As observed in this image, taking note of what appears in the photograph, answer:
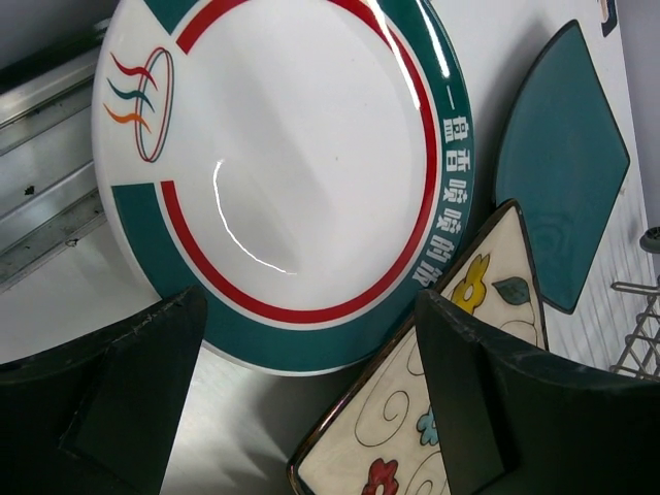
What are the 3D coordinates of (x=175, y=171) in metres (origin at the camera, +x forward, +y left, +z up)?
(0.156, 0.056, 0.031)

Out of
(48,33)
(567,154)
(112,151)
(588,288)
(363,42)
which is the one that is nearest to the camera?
(112,151)

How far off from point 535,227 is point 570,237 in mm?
58

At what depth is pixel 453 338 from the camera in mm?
103

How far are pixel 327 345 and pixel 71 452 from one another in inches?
5.22

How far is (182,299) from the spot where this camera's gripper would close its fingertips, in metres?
0.045

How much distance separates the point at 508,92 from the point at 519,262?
12.6cm

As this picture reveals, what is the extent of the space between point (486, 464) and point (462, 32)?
0.262 meters

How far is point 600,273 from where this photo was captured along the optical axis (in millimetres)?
425

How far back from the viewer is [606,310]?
0.448 m

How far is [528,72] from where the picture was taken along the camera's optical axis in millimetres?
276

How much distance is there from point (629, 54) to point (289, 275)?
43.9 cm

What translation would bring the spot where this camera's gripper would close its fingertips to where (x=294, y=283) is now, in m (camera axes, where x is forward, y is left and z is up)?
(0.050, 0.008, 0.001)

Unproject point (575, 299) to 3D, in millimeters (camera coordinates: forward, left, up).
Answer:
(345, -218, -41)

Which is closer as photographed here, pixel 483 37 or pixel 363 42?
pixel 363 42

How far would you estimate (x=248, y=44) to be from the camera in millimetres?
168

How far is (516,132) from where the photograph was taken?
0.892 feet

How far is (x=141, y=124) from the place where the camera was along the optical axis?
14.1cm

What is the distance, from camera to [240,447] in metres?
0.196

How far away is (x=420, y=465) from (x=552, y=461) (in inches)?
8.67

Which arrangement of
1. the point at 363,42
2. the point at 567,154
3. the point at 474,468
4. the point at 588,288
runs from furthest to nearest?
the point at 588,288 → the point at 567,154 → the point at 363,42 → the point at 474,468

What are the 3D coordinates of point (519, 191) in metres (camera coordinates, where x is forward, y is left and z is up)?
(0.281, -0.138, 0.042)

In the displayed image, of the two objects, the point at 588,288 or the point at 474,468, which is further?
the point at 588,288

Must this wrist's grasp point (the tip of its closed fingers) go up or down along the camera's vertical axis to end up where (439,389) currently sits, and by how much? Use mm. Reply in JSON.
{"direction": "down", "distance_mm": 23}

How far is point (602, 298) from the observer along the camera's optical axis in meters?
0.436

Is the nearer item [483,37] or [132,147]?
[132,147]

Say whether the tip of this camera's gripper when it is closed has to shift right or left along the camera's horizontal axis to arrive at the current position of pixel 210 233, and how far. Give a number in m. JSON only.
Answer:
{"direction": "left", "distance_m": 0.042}
